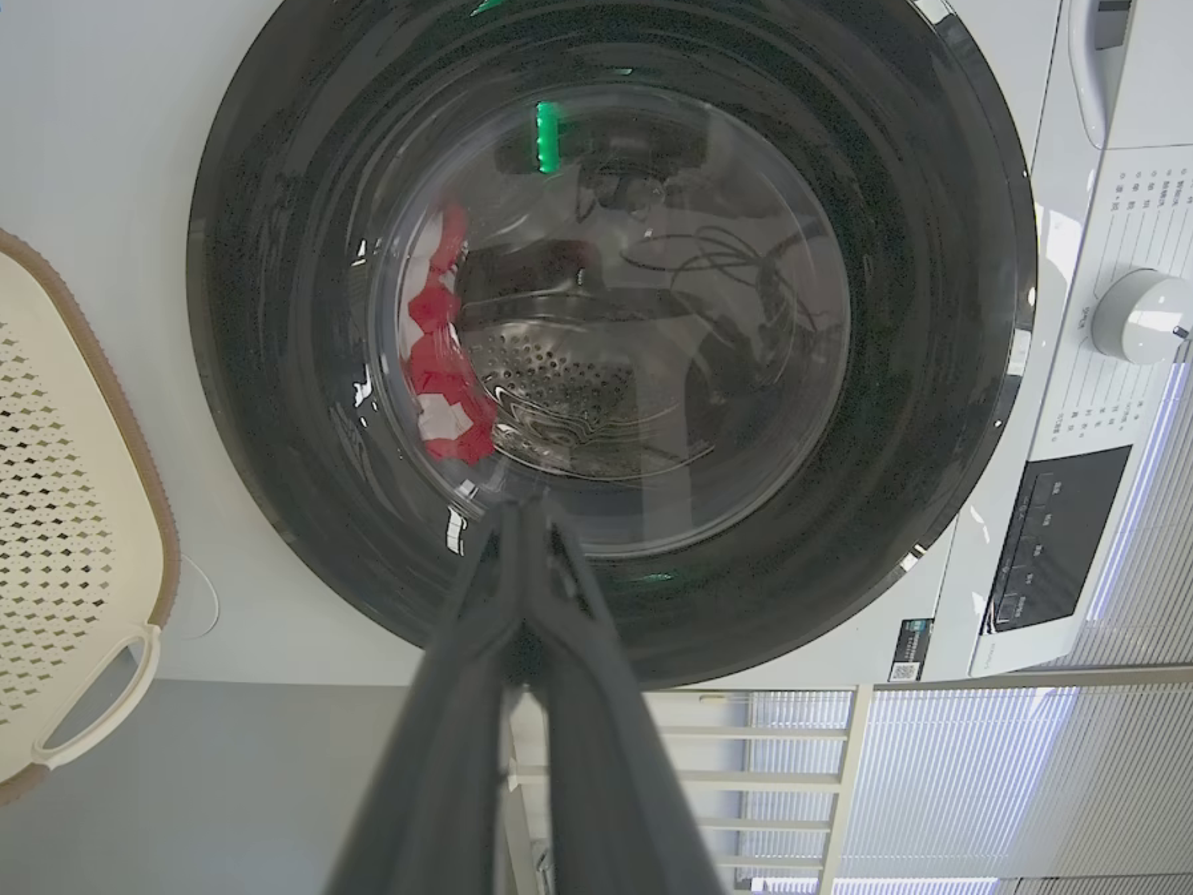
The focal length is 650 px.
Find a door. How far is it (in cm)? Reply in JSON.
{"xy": [289, 269], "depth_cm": 34.9}
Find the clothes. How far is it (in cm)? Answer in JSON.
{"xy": [444, 362], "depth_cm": 44.3}
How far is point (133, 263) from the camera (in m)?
0.386
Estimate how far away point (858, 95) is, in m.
0.296
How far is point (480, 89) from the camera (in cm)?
32.9
